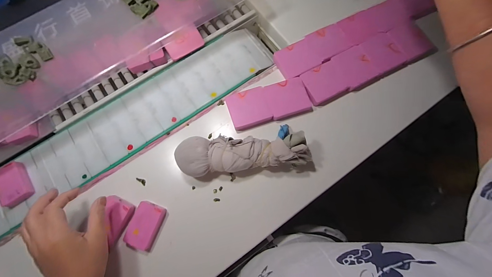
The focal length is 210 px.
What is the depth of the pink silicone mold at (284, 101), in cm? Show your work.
Opposite edges: (268, 104), (306, 92)
True size: about 8.0 cm
Size in pixels = sqrt((306 - 268)^2 + (104 - 92)^2) = 40 px
Depth = focal length * true size / size in pixels = 210 * 8.0 / 40 = 42.0 cm
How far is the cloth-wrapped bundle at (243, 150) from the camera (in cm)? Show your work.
Opposite edges: (174, 158), (306, 142)
True size: about 23.4 cm
Size in pixels = sqrt((306 - 174)^2 + (158 - 142)^2) = 133 px
Depth = focal length * true size / size in pixels = 210 * 23.4 / 133 = 36.9 cm
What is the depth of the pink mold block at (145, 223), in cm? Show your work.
Opposite edges: (154, 203), (134, 249)
True size: about 8.5 cm
Size in pixels = sqrt((154 - 134)^2 + (249 - 203)^2) = 50 px
Depth = focal length * true size / size in pixels = 210 * 8.5 / 50 = 35.7 cm
